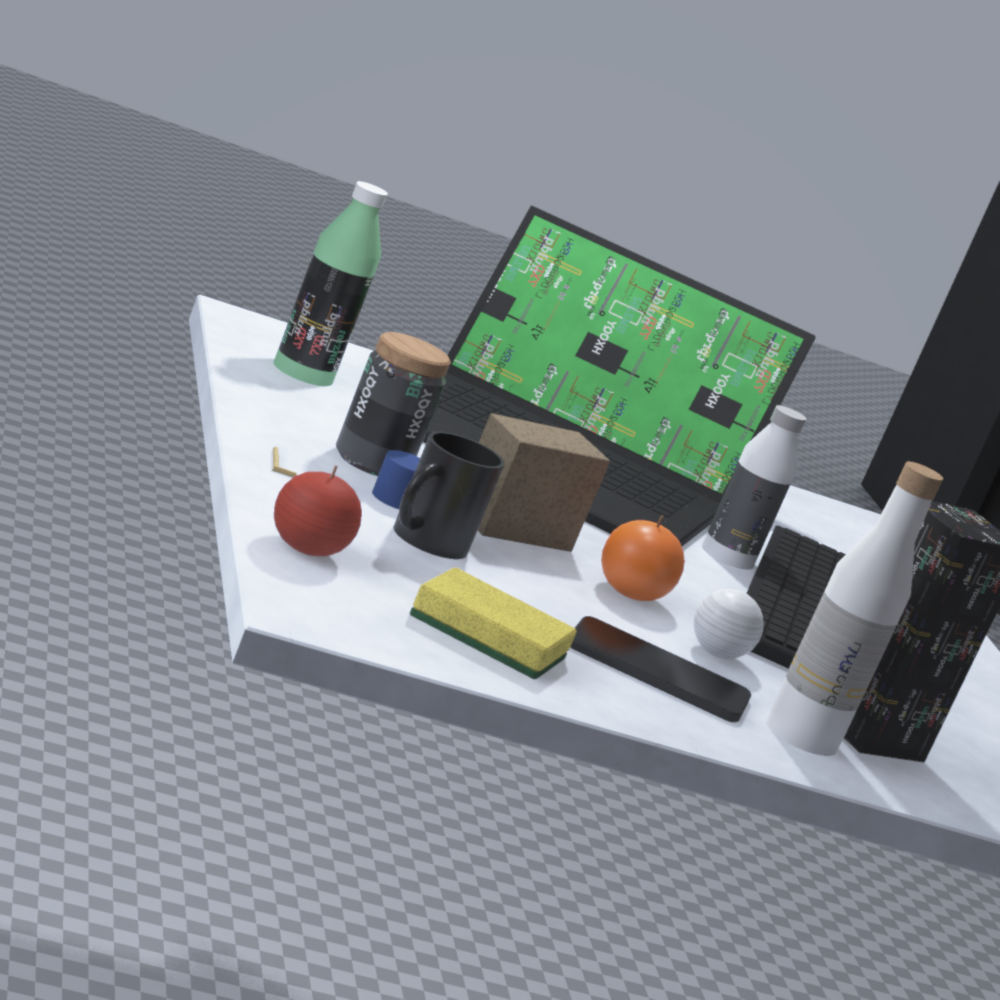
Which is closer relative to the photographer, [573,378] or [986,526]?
[986,526]

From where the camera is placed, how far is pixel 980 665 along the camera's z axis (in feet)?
7.264

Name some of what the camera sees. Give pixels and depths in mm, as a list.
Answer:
- mug [448, 495]: 1916 mm
- ball [728, 623]: 1930 mm

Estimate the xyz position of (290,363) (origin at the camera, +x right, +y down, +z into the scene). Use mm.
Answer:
(-194, -127, 2234)

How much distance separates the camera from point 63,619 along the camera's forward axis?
3.277m

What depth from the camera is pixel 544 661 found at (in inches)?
69.36

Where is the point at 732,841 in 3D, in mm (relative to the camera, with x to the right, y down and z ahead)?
(332, 487, 3436)

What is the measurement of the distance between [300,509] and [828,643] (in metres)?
0.410

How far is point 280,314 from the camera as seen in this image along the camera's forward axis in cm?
510.4

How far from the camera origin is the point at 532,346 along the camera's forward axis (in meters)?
2.404

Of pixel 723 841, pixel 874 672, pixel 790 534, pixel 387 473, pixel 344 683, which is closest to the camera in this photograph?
pixel 344 683

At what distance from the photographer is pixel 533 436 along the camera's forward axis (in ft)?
6.638

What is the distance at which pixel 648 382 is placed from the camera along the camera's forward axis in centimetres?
238.1

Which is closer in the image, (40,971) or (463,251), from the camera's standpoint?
(40,971)

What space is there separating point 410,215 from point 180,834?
3845 mm

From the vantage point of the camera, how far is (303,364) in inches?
87.81

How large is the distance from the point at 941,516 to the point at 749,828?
1.710m

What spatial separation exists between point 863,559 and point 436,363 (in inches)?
16.91
